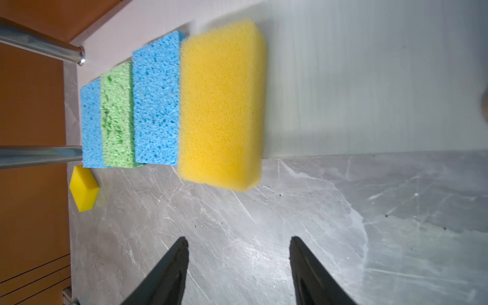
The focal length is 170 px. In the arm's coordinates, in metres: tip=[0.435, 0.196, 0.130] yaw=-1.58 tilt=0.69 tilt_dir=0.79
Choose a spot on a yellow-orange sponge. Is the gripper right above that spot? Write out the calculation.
Yellow-orange sponge: pixel (222, 105)
Going straight down, the gripper lands at: (288, 194)
Gap right in the picture ≈ -0.025 m
Gap up in the picture ≈ 0.079 m
Picture right, in the arm's axes = (cos(yaw), sin(yaw)) = (cos(-1.58), sin(-1.58)) = (-0.009, -1.000)
Picture up, in the arm's axes = (-sin(yaw), cos(yaw)) = (1.000, -0.009)
Move = gap right × picture right + gap up × picture up = -0.025 × (-0.009, -1.000) + 0.079 × (1.000, -0.009) = (0.079, 0.024) m
New position = tip + move = (0.435, 0.196) + (0.079, 0.024) = (0.514, 0.220) m
Distance to move = √(0.079² + 0.024²) = 0.083 m
Lined up (within 0.02 m)? 0.083 ≥ 0.02, so no
